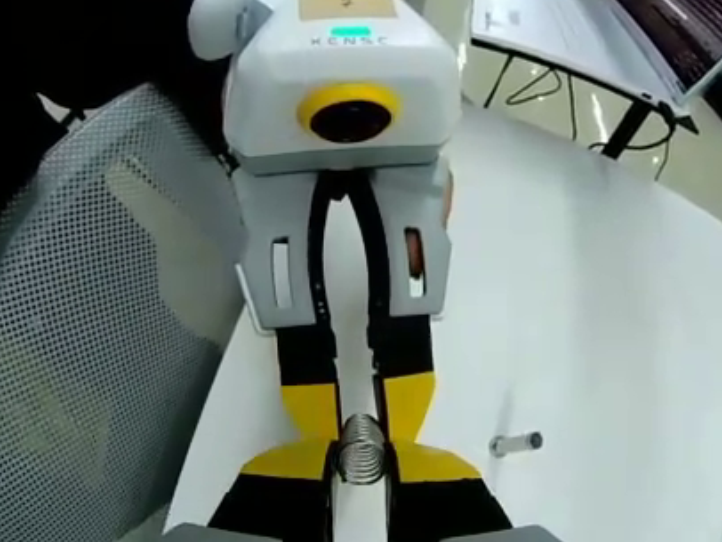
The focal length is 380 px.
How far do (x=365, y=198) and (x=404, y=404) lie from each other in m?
0.08

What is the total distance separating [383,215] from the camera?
143mm

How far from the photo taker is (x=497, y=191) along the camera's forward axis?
37.3 cm

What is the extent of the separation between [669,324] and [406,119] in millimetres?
405

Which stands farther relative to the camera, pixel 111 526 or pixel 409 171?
pixel 111 526

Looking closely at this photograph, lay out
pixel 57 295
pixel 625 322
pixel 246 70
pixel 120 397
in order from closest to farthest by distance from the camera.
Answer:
pixel 246 70, pixel 57 295, pixel 120 397, pixel 625 322

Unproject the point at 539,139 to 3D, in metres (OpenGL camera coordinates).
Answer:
(0.232, 0.172, -0.430)

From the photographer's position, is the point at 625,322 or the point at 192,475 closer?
the point at 192,475

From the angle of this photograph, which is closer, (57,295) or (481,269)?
(57,295)

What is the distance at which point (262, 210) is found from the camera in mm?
137

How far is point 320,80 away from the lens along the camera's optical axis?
0.268 feet

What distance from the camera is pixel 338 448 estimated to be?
0.374 ft

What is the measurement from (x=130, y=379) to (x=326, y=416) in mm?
168

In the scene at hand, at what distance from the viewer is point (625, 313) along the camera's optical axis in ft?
1.03

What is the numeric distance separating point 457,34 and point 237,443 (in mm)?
2637

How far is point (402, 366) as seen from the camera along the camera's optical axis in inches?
5.44

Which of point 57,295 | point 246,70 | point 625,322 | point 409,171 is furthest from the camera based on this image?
point 625,322

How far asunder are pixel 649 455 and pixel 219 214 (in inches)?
17.22

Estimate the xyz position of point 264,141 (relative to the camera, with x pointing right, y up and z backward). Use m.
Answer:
(-0.029, 0.040, -0.107)

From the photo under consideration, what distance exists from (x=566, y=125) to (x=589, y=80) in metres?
1.63

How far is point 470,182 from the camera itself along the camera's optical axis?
375 mm

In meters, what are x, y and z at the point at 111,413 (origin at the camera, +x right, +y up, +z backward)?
(-0.167, -0.095, -0.199)

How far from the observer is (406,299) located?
0.462ft
